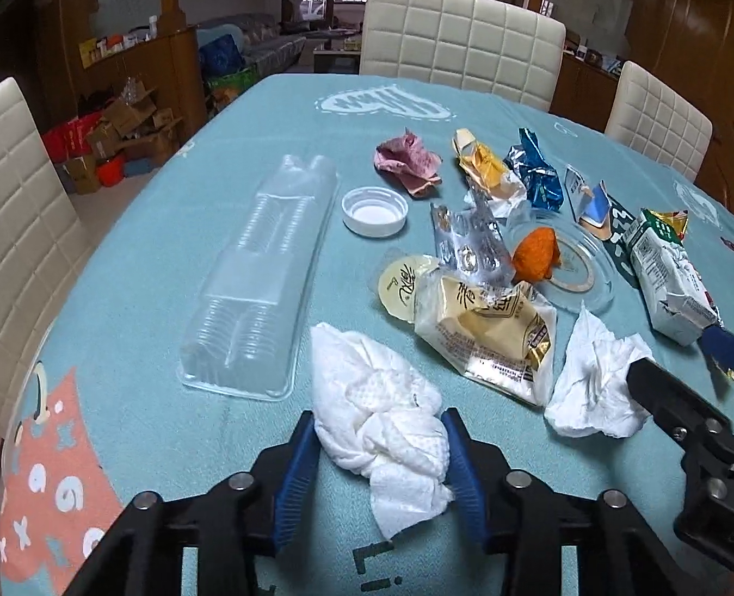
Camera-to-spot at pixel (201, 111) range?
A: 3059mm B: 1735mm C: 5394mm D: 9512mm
B
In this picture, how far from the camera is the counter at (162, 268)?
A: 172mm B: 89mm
A
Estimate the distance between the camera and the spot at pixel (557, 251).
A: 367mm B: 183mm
B
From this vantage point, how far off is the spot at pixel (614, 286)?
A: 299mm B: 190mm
B
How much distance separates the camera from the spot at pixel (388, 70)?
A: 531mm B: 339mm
A
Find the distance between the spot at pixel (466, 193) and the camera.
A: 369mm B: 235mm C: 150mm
B
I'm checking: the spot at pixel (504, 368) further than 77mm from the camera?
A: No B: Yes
B
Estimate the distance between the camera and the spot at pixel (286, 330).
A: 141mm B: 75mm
A
